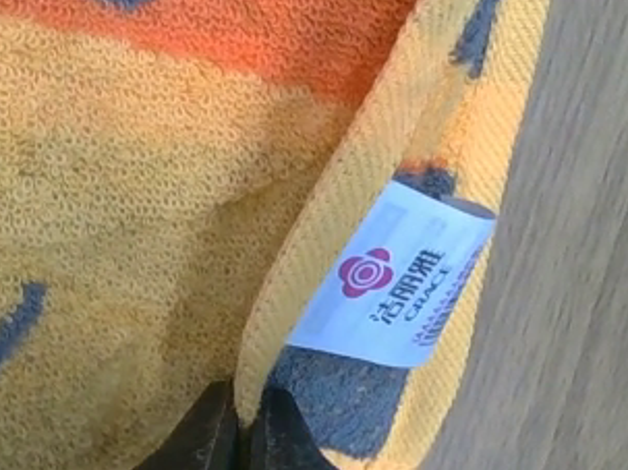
- What's the front-to-back distance from the surface at [48, 384] to the surface at [461, 444], relative to the camera? No need to be exact. Don't use digits.
- Thirty-four millimetres
- does the surface at [65, 81] sit further than 300 millimetres away from the lens
Return a boolean.
- False
- At what distance from the camera does the surface at [63, 433] appear? No need to be exact. Don't use digits.
- One hundred forty-five millimetres
- what is distance of the surface at [96, 433] to the camera
No need to be exact. Don't use digits.
- One hundred forty-seven millimetres
- What's the range from the camera to the surface at [589, 201]? No need to be exact. Don't use digits.
- One hundred fifty-eight millimetres
- the depth at the surface at [11, 295]? No need to be exact. Don't use digits.
- One hundred thirty-three millimetres
- Find the real distance, not the image one, between the surface at [63, 433] and the surface at [48, 384]. No need to be exact. Don't use digits.
- Eleven millimetres
- How far is the surface at [11, 295] located from the surface at [461, 444]? No need to be exact. Don't use digits.
- Ninety-nine millimetres
